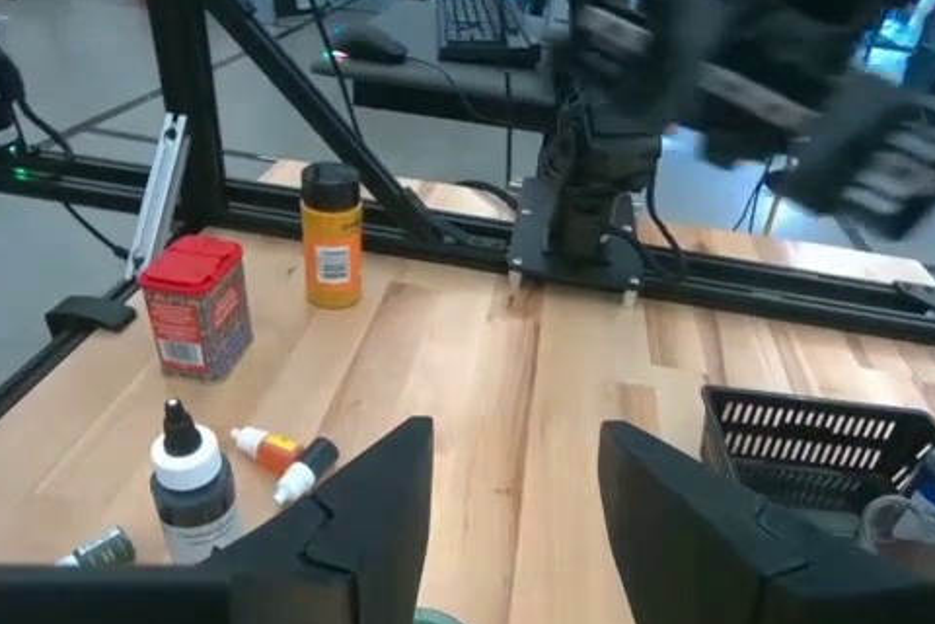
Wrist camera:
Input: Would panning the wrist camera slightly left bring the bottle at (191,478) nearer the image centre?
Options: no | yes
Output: yes
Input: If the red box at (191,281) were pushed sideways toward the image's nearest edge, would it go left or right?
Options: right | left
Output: left
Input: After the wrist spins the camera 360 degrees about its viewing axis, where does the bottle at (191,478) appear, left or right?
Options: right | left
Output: left
